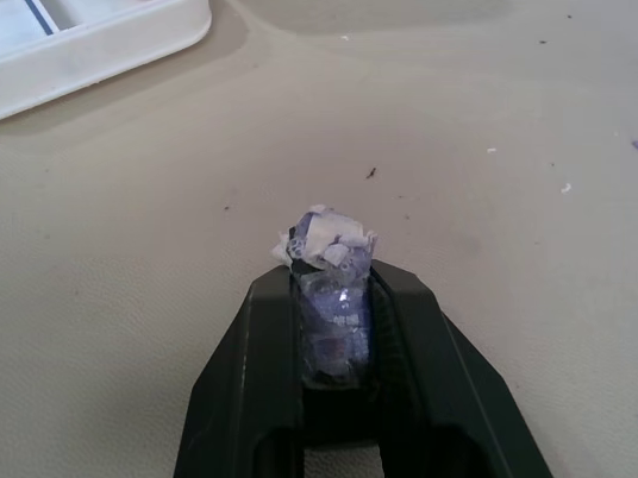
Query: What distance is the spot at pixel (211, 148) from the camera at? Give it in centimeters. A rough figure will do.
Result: 13 centimetres
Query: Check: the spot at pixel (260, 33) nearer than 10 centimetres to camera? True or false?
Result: false
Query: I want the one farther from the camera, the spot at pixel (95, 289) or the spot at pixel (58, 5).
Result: the spot at pixel (58, 5)
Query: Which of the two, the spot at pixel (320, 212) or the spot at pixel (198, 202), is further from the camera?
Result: the spot at pixel (198, 202)
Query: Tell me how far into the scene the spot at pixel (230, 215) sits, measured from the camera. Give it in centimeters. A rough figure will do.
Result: 11 centimetres
